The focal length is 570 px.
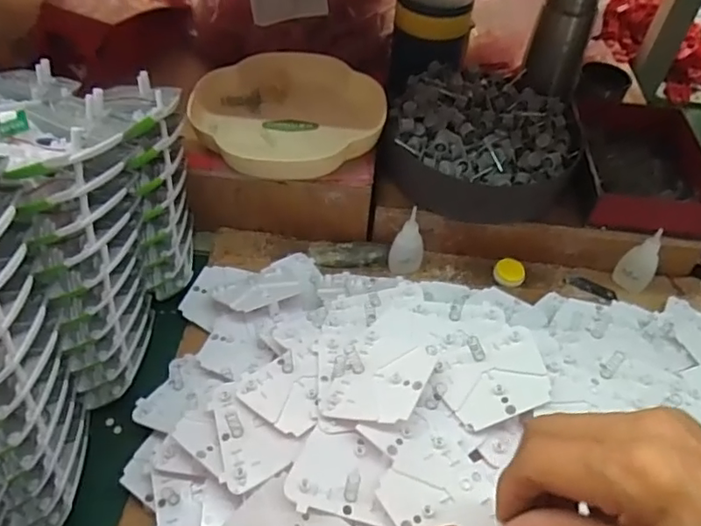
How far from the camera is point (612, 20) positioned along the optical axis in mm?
866

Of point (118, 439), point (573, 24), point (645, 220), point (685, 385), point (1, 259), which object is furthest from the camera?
point (573, 24)

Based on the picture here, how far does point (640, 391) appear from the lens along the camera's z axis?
416mm

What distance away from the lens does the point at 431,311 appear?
0.466 meters

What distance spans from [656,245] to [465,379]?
29.2cm

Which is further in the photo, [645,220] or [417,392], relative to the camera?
[645,220]

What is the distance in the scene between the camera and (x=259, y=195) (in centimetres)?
58.7

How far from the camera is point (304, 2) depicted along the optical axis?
0.653 m

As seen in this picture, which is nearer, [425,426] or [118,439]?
[425,426]

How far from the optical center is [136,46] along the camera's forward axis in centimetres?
64.1

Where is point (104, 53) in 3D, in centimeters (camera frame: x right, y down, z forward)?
(-27.0, -23.0, 62.3)

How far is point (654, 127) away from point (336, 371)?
19.92 inches

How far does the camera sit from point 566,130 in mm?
619

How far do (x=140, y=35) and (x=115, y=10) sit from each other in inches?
1.76

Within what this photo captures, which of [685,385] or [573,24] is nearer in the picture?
[685,385]

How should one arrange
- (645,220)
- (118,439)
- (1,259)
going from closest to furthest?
(1,259), (118,439), (645,220)

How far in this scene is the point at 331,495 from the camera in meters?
0.365

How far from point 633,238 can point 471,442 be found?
1.088 feet

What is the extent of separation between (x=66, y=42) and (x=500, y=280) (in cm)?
54.9

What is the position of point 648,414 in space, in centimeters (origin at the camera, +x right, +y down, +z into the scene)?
(12.7, 6.4, 24.2)

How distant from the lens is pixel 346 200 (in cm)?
58.5

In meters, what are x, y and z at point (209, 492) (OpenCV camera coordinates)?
(-0.100, 0.164, 0.405)

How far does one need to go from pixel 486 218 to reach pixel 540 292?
3.71 inches
